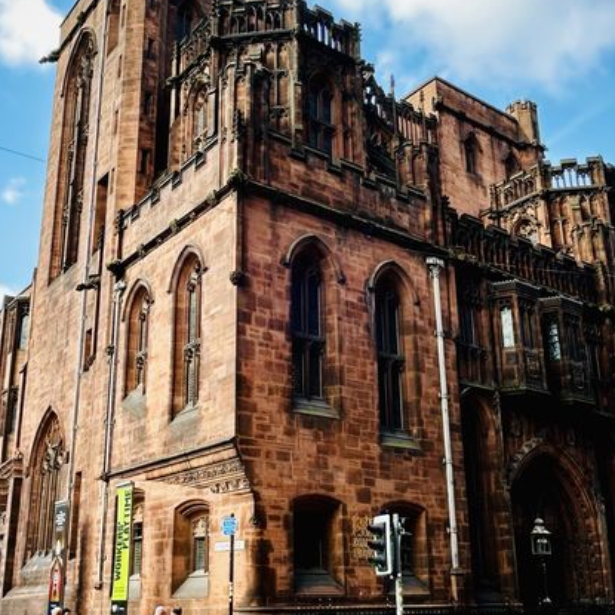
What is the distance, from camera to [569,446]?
79.2ft

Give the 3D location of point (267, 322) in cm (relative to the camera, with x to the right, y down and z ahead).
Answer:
(-90, 34, 1829)

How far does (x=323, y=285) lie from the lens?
20.2m

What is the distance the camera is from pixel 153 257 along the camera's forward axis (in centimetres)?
2254

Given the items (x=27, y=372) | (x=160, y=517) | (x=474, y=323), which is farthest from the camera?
(x=27, y=372)

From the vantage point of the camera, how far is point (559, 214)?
30.7m

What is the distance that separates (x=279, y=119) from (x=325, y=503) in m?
10.1

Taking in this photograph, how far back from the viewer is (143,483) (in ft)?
66.4

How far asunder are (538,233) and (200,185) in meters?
15.3

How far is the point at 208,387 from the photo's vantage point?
59.8 feet

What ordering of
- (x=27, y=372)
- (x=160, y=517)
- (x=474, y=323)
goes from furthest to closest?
(x=27, y=372) > (x=474, y=323) > (x=160, y=517)

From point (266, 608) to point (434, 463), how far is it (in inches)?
251

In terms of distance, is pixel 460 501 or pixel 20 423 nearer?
pixel 460 501

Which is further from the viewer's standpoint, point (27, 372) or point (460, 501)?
point (27, 372)

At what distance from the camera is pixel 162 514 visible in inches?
752

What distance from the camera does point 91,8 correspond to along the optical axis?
33392 millimetres

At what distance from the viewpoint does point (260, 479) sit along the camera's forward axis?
55.0 feet

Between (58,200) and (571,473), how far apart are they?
2188cm

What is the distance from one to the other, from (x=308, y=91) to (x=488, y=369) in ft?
32.0

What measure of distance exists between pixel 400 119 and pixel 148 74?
432 inches

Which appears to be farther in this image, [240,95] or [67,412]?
[67,412]

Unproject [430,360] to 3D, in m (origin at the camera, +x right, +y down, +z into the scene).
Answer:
(3.24, 1.41, 21.42)

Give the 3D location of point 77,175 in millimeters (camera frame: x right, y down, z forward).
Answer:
(-9197, -5271, 32661)
